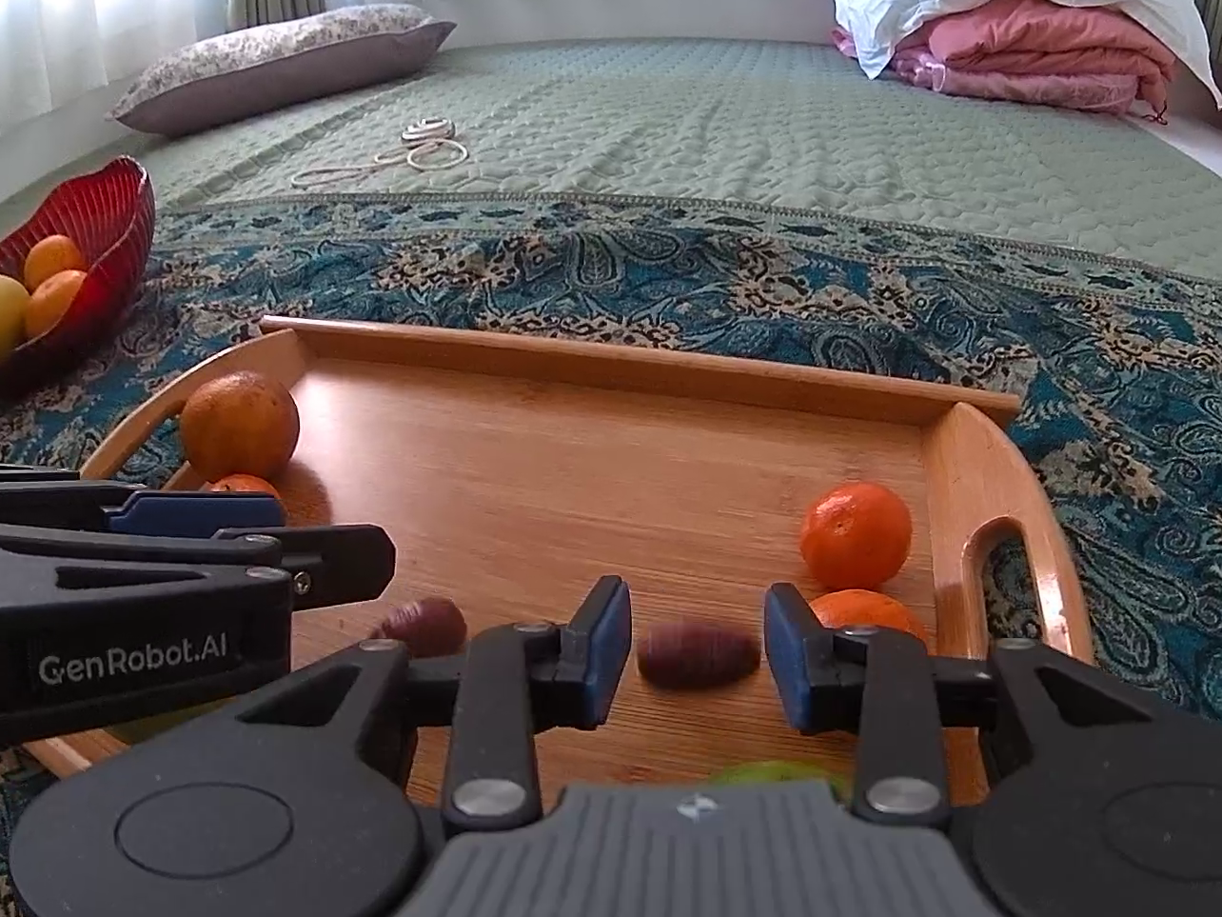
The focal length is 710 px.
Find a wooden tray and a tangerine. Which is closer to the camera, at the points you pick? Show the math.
Wooden tray: at (520, 470), depth ≈ 26.8 cm
Tangerine: at (853, 544), depth ≈ 21.1 cm
Comparison: 21.1 < 26.8
Closer to the camera: tangerine
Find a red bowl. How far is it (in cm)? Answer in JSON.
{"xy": [124, 209], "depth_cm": 40.3}
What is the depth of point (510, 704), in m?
0.075
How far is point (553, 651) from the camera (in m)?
0.097
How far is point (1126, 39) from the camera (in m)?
0.914
